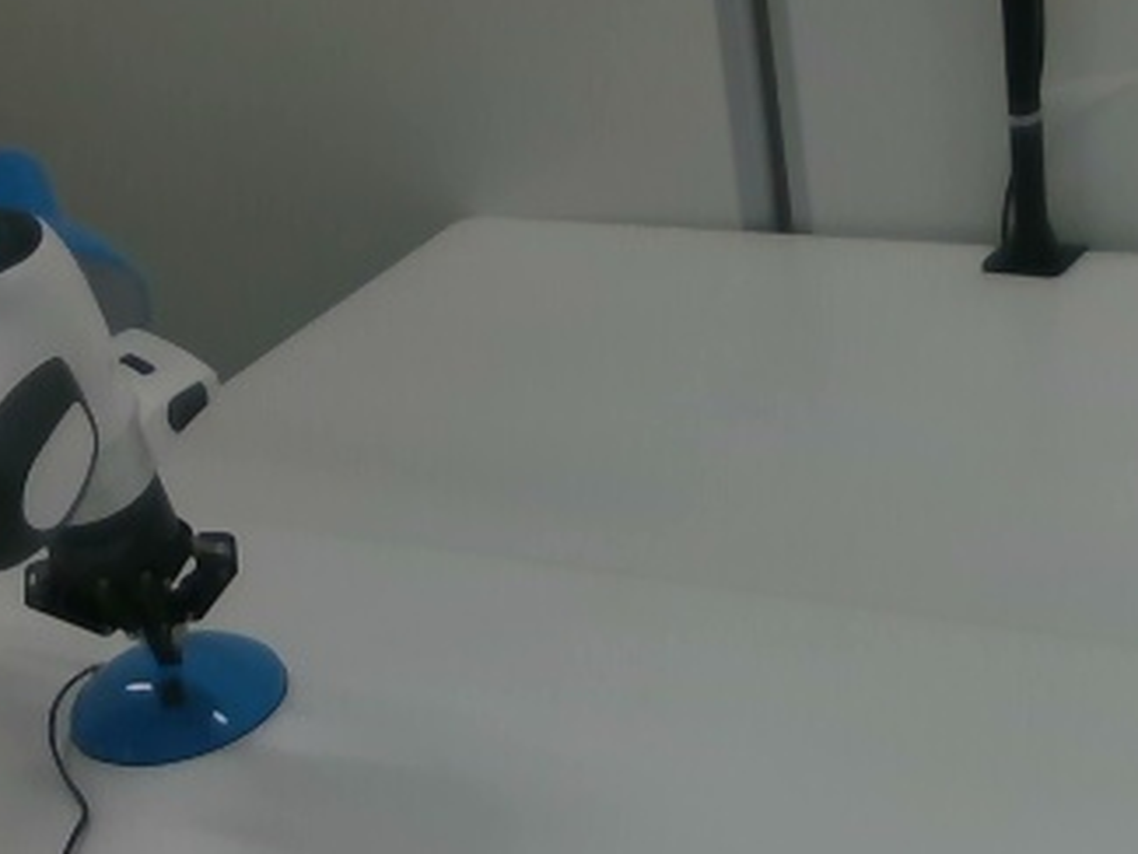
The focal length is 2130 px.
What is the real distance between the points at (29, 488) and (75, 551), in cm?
16.5
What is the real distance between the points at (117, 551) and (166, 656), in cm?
14.2
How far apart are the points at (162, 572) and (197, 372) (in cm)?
13.4
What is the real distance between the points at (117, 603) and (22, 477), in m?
0.247
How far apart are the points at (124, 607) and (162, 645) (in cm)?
5.8
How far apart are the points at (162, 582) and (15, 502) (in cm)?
23.8
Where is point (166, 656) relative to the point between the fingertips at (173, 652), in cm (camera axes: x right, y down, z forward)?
-0.1, 0.3, -1.3
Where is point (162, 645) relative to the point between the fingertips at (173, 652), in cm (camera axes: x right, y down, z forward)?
-0.2, -0.4, -1.8
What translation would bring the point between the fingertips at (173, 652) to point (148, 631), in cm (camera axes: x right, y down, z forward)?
-0.6, -1.2, -3.5
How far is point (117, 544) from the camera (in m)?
1.211
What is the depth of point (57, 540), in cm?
120.9
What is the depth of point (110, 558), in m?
1.218
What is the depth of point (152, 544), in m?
1.230
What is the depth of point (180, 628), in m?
1.328
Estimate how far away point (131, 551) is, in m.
1.221
